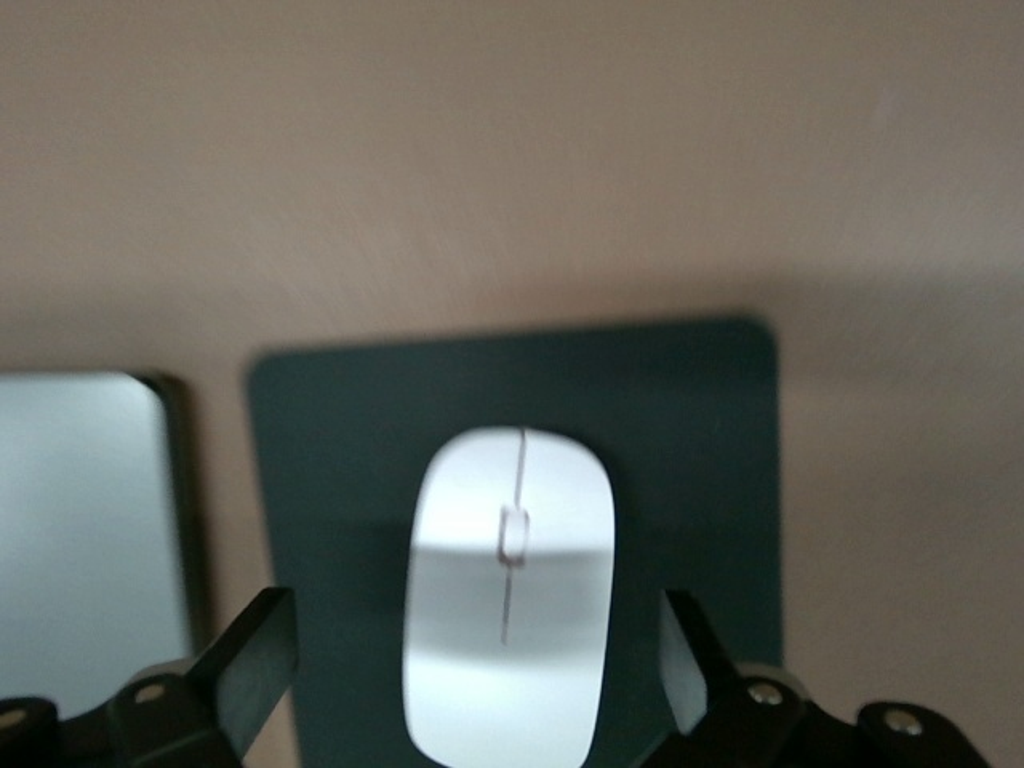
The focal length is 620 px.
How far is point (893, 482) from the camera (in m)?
0.180
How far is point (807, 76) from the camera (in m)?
0.166
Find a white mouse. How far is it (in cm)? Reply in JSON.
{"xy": [514, 528], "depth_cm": 17.1}
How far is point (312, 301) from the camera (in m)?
0.187
